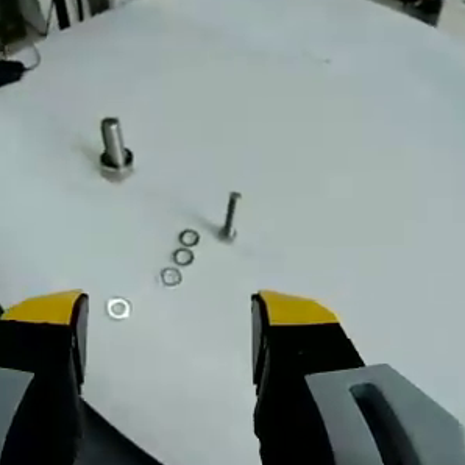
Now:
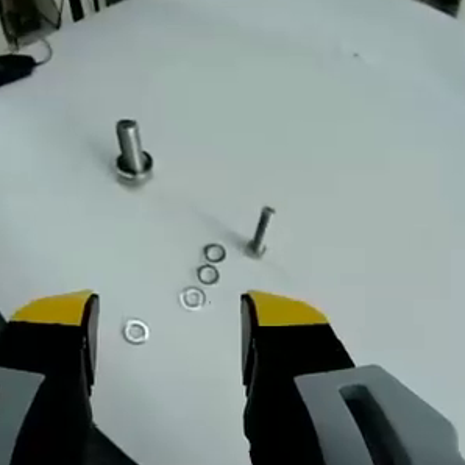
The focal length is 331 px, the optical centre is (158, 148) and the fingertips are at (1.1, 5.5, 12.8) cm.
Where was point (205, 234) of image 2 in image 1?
[180, 221]
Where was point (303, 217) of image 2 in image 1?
[274, 206]
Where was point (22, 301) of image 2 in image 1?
[12, 301]
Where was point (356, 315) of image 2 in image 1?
[338, 293]
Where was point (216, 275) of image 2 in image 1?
[190, 257]
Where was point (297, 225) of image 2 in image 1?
[268, 213]
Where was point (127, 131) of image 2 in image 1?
[110, 129]
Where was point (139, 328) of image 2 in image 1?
[121, 306]
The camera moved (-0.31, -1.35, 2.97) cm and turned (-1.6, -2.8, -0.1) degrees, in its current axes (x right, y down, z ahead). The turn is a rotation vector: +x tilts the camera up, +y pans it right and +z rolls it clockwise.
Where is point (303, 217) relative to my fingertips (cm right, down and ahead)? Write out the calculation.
Same point in image 1: (274, 206)
Lens distortion: too large to triangulate
Depth ≈ 27.2 cm
Right of the camera ≈ 13.0 cm
Down from the camera ≈ 6.2 cm
Offset = (right, down, depth) - fingertips = (13.0, 6.2, 27.2) - (1.1, 5.5, 12.8) = (11.9, 0.7, 14.4) cm
Would closing now pinch that exact spot? no
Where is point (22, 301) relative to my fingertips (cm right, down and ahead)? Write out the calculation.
Same point in image 1: (12, 301)
Lens distortion: too large to triangulate
Depth ≈ 23.6 cm
Right of the camera ≈ -11.2 cm
Down from the camera ≈ 12.7 cm
Offset = (right, down, depth) - fingertips = (-11.2, 12.7, 23.6) - (1.1, 5.5, 12.8) = (-12.3, 7.2, 10.8) cm
Would closing now pinch that exact spot? no
